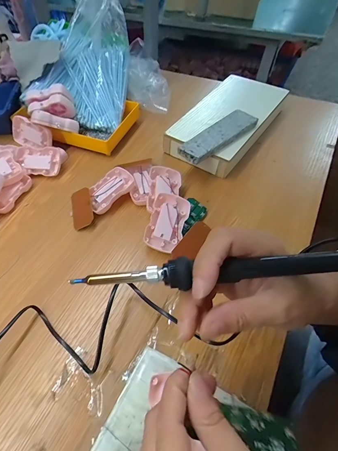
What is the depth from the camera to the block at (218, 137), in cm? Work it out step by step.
Edges: (184, 158), (251, 115)
Actual size across the line of sight ≈ 13.8 cm
Size in the image = √((251 - 184)² + (158 - 115)²) = 80 px
Focal length ≈ 260 px
Distance from the camera = focal length · actual size / size in the image = 260 · 13.8 / 80 = 44.9 cm
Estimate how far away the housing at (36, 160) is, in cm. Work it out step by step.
Edges: (16, 161), (62, 161)
Actual size across the line of sight ≈ 8.8 cm
Size in the image = 62 - 16 = 46 px
Distance from the camera = focal length · actual size / size in the image = 260 · 8.8 / 46 = 49.7 cm
